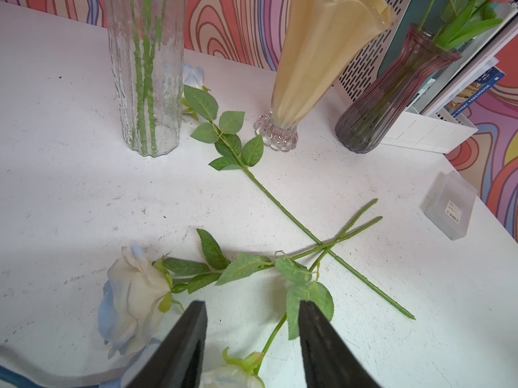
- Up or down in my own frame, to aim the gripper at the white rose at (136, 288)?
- It's down in the gripper's frame.
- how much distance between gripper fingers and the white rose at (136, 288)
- The gap is 4.6 inches.
